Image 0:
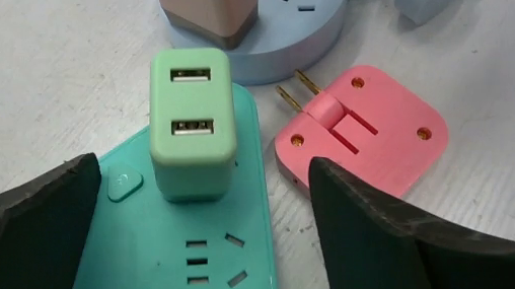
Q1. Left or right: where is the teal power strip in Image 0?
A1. left

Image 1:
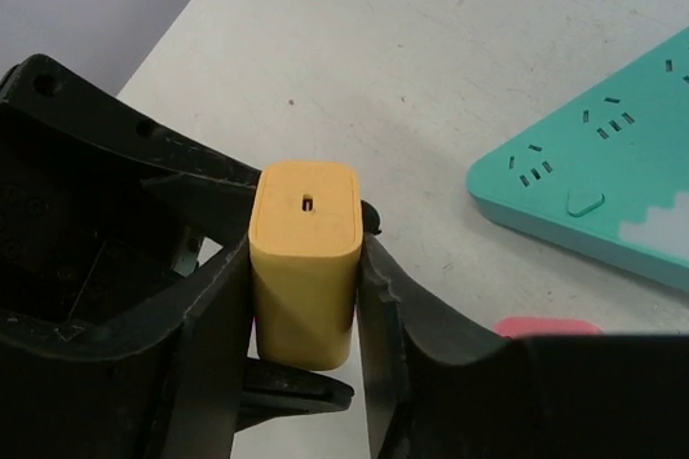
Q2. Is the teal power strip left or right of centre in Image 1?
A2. right

